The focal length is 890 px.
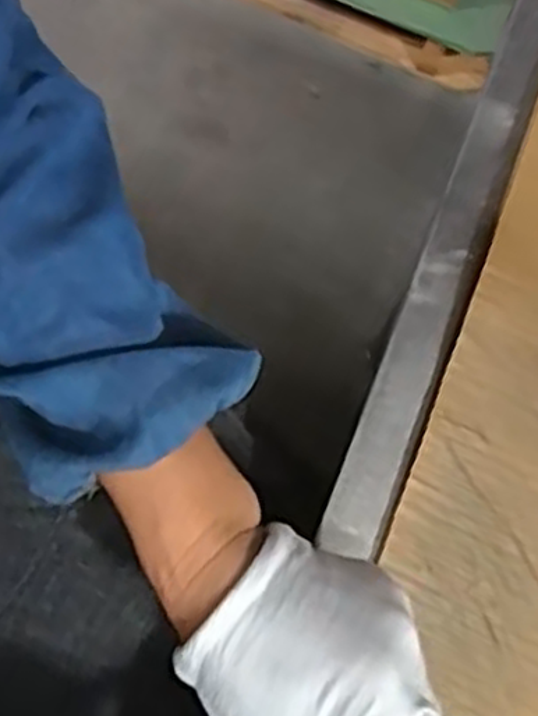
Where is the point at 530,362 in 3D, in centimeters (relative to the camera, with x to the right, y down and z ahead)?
(12.7, -0.1, 45.8)

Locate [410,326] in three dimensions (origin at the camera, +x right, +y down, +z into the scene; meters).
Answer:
(0.072, -0.018, 0.469)

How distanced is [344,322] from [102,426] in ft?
2.74

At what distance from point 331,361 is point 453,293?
699mm

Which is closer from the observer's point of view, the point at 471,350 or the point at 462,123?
the point at 471,350

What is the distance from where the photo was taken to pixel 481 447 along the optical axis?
0.45 meters

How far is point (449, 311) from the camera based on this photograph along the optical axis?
0.47 m

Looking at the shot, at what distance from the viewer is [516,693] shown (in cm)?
42.8

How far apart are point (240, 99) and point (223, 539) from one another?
98.4 cm

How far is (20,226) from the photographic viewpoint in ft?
1.08

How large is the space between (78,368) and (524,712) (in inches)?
9.62

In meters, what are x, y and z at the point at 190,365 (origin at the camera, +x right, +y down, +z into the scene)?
(-0.030, 0.002, 0.346)

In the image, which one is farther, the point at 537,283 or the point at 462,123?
the point at 462,123

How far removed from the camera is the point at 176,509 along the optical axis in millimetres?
348

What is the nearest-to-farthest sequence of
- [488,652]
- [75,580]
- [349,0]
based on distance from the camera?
[488,652], [75,580], [349,0]

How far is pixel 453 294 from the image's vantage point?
0.47m

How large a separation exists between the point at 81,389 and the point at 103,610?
196 millimetres

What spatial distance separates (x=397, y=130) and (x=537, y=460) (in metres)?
0.87

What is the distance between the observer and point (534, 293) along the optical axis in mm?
462

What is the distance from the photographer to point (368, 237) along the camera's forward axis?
118.0 cm

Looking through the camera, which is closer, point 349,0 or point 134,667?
point 134,667

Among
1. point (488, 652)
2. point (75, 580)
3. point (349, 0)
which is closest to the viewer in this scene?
point (488, 652)

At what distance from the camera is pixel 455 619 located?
435mm
